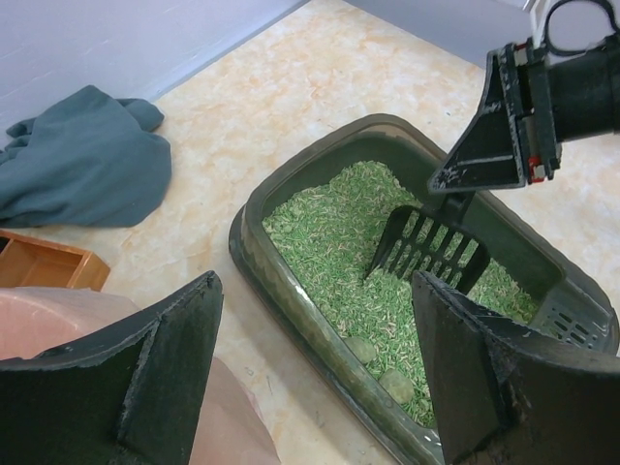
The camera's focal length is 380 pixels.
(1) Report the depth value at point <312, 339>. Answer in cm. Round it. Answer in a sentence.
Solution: From the lens, point <312, 339> is about 33 centimetres away.
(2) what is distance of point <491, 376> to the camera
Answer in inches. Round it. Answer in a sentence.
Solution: The range from the camera to point <491, 376> is 3 inches.
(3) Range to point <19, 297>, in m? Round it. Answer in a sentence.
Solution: Seen from the camera, point <19, 297> lies at a depth of 0.17 metres.
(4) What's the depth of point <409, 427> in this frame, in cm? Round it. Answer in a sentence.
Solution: Looking through the camera, point <409, 427> is about 29 centimetres away.
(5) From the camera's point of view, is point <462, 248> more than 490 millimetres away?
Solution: No
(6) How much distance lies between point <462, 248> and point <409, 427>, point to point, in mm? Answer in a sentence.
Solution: The segment joining point <462, 248> and point <409, 427> has a length of 164 millimetres.
